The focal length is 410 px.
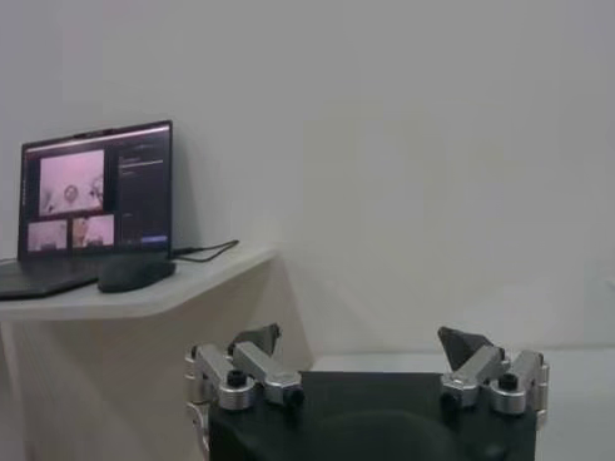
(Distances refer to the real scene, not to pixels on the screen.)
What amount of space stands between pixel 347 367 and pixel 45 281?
1.516ft

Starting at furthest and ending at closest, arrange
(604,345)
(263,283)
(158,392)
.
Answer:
(158,392) > (263,283) > (604,345)

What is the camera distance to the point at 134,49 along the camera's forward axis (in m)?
0.832

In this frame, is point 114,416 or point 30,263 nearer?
point 30,263

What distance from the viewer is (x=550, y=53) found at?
60.3 centimetres

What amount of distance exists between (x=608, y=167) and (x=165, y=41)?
80.5cm

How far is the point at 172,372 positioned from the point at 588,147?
0.866 m

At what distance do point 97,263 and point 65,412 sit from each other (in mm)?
467

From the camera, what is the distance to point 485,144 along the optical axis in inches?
25.34

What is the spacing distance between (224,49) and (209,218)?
314mm

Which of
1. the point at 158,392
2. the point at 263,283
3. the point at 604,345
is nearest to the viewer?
the point at 604,345

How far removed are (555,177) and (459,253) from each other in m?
0.192

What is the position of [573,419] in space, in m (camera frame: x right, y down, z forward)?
(0.314, 0.223, 0.456)

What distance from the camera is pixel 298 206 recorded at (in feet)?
2.469

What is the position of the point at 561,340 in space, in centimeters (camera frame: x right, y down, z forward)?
(41.2, 17.7, 62.7)

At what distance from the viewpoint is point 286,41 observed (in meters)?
0.734

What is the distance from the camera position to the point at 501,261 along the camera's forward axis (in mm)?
650

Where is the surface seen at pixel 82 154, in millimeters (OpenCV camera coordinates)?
(-444, -150, 856)

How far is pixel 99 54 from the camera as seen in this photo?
2.816ft

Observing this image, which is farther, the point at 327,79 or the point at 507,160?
the point at 327,79

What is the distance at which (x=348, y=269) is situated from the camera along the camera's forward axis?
733mm

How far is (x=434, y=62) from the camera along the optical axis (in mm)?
658
